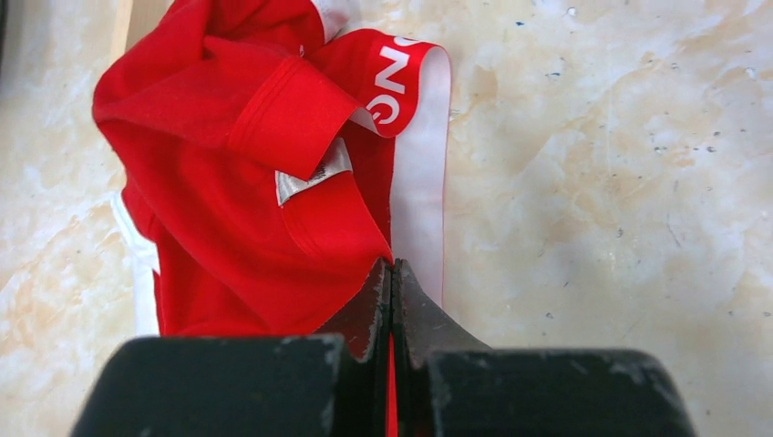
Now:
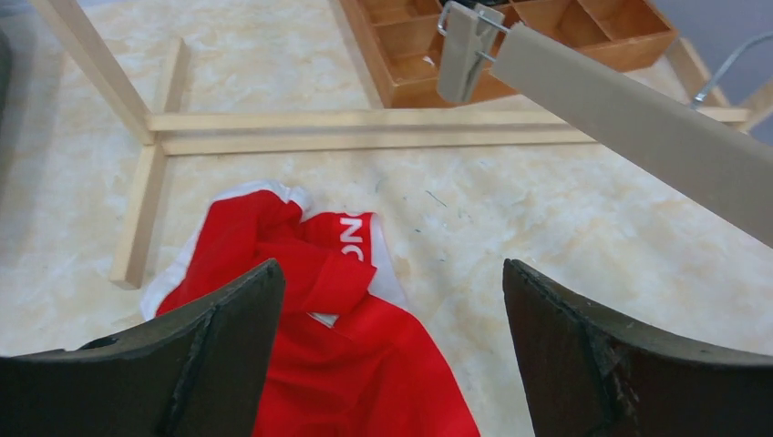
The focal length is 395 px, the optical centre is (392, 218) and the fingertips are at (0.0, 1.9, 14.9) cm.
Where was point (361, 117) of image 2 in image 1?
out of view
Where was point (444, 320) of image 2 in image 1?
[545, 172]
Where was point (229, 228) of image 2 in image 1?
[179, 9]
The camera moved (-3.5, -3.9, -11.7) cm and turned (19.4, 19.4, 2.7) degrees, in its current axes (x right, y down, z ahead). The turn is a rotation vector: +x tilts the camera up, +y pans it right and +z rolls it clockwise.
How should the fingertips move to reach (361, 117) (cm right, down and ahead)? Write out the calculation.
Same point in image 1: out of view, so can't triangulate
Depth ≈ 35.5 cm
Right of the camera = (x - centre x) * depth / focal length = (361 - 392) * 35.5 / 395 = -2.8 cm
Down from the camera = (y - centre y) * depth / focal length = (117 - 218) * 35.5 / 395 = -9.1 cm
Offset = (right, down, depth) - fingertips = (-2.8, -9.1, 35.5) - (0.0, 1.9, 14.9) = (-2.8, -11.0, 20.6) cm
Between the fingers? no
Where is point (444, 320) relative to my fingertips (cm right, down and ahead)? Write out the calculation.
Same point in image 1: (545, 172)
Lens distortion: small
Corrected for the turn = (545, 172) rotated by (-19.4, -19.4, -2.7) degrees = (405, 303)
Parallax in x = 405 - 444 = -39 px
Pixels from centre = 405 - 392 = 13 px
Depth = (focal length * move right - pixels from centre * move ahead) / parallax = (395 * (-3.5) - 13 * (-11.7)) / (-39) = (-1382.5 - (-152.1)) / (-39) = -1230.4 / (-39) = 31.5 cm
Right of the camera = (x - centre x) * depth / focal length = (444 - 392) * 31.5 / 395 = 4.1 cm
Down from the camera = (y - centre y) * depth / focal length = (320 - 218) * 31.5 / 395 = 8.1 cm
Offset = (right, down, depth) - fingertips = (4.1, 8.1, 31.5) - (0.0, 1.9, 14.9) = (4.1, 6.2, 16.6) cm
Between the fingers? no
